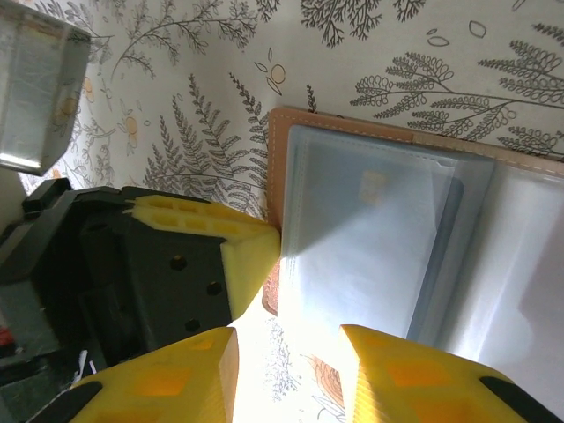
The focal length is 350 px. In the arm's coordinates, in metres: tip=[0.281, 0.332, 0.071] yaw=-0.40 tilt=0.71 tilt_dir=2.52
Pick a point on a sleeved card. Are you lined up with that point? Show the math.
Sleeved card: pixel (370, 233)
Where the gripper would land if it went straight down: (361, 283)
Offset right in the picture ≈ 0.003 m
Offset up in the picture ≈ 0.020 m
Picture right, in the arm's axes = (cos(yaw), sin(yaw)) = (cos(-0.40), sin(-0.40)) = (0.921, -0.389)
Picture up, in the arm's axes = (-sin(yaw), cos(yaw)) = (0.389, 0.921)
Move = offset right × picture right + offset up × picture up = 0.003 × (0.921, -0.389) + 0.020 × (0.389, 0.921) = (0.011, 0.017) m
Target = tip + move = (0.281, 0.332) + (0.011, 0.017) = (0.292, 0.349) m
Length of the move = √(0.011² + 0.017²) = 0.02025 m
Lined up (within 0.02 m)? 0.02025 ≥ 0.02, so no
